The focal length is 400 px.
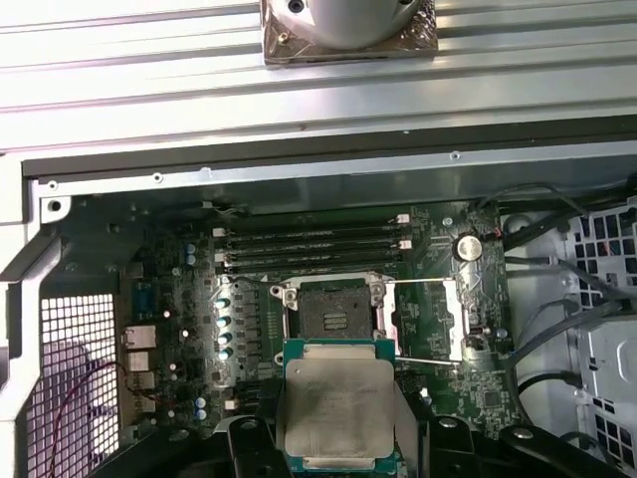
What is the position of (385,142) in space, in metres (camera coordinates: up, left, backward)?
(0.046, -0.032, -0.181)

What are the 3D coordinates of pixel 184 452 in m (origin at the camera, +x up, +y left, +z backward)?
(-0.053, 0.033, -0.099)

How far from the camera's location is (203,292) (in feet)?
1.071

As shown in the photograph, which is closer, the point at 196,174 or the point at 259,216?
the point at 196,174

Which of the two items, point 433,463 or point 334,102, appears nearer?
point 433,463

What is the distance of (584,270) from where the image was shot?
1.043ft

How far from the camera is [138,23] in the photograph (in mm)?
376

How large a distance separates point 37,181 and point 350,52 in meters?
0.276

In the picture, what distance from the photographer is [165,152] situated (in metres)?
0.183

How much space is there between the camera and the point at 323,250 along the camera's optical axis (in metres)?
0.326

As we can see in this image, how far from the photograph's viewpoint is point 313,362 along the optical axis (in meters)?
0.158

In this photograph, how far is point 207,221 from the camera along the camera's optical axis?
1.086 feet

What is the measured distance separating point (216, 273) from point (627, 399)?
28.4 cm

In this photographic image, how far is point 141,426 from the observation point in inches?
11.89

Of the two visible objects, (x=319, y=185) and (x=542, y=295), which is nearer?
(x=319, y=185)

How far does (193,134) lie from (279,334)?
197mm

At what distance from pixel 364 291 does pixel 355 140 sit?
165 mm

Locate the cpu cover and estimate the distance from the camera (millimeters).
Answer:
(428, 319), 322 millimeters
